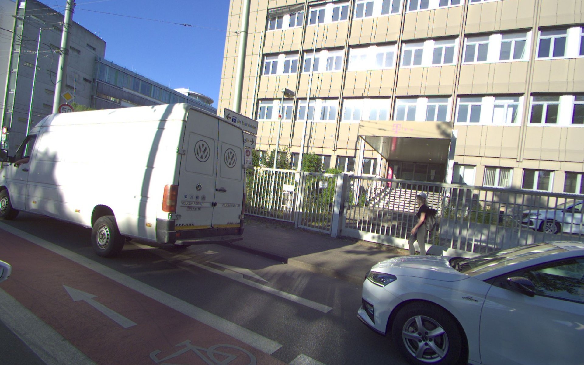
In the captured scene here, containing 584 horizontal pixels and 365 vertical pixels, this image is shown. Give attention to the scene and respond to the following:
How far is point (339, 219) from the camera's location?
9.59m

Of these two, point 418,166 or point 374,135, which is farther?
point 418,166

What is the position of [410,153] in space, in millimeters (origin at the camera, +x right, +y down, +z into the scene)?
(8140, -2511, 20853)

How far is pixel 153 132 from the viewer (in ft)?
15.6

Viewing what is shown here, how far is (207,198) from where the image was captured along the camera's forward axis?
5.06 meters

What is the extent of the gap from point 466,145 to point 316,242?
20.0 meters

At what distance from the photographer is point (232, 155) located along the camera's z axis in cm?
556

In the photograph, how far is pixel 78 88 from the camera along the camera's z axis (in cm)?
5626

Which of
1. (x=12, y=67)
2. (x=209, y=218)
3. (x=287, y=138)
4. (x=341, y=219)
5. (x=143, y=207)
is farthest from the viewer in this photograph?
(x=12, y=67)

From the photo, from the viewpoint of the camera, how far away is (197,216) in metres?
4.88

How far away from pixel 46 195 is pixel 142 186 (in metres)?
2.94

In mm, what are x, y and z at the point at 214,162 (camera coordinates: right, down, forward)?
(-1364, -466, 5207)

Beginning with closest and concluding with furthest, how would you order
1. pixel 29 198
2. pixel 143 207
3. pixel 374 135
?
pixel 143 207 < pixel 29 198 < pixel 374 135

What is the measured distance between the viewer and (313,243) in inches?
334

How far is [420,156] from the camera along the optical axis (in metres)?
21.5

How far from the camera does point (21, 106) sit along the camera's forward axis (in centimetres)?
4806

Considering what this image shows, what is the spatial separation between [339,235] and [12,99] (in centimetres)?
6077

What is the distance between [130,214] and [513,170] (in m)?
25.6

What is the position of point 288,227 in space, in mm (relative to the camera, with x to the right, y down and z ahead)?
(-169, 1229, 10498)

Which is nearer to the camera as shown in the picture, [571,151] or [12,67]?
[571,151]

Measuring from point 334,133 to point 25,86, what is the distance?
52.4 meters

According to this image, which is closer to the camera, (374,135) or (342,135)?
(374,135)

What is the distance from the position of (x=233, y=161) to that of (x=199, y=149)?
0.90m
